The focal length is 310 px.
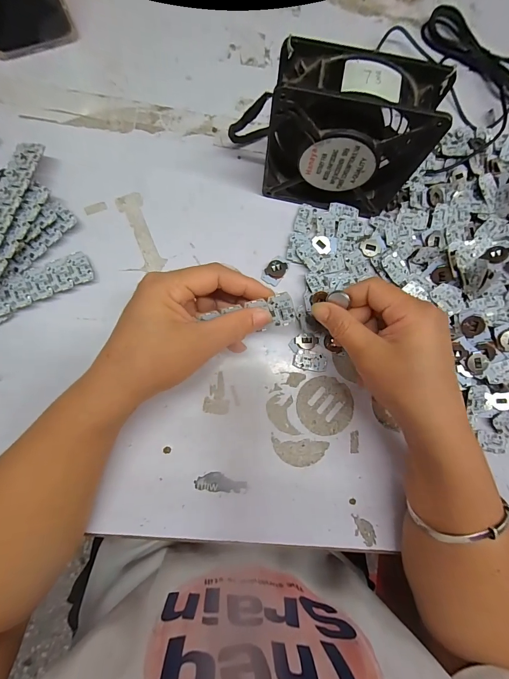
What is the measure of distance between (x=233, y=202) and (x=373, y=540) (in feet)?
1.135

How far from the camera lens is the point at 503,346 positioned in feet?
0.910

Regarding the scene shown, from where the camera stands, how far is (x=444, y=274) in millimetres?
295

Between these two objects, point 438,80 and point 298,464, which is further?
point 298,464

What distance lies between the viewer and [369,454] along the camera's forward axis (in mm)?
290

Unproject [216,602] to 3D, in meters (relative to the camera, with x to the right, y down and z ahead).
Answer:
(-0.027, 0.185, 0.217)

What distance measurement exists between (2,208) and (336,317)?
0.963 ft

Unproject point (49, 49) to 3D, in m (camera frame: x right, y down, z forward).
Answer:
(-0.207, -0.292, 0.311)

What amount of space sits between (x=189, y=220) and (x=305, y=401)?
20.9 cm

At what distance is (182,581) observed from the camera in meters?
0.237

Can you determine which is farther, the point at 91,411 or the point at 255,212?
the point at 255,212

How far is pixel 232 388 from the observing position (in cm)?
28.7

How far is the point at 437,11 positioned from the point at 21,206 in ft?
1.573

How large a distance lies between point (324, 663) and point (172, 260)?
0.311 meters

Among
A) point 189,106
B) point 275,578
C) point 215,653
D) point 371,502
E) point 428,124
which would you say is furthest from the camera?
point 189,106

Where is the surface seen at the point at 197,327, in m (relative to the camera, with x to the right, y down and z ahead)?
(-0.038, -0.008, 0.207)

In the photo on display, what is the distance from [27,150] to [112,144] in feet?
0.241

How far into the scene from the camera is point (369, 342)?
8.85 inches

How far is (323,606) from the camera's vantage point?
235 millimetres

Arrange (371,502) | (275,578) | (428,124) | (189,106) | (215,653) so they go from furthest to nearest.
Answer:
(189,106) → (371,502) → (275,578) → (428,124) → (215,653)

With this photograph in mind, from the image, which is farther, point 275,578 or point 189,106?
point 189,106

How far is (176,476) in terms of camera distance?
0.894 ft

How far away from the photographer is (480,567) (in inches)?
8.65
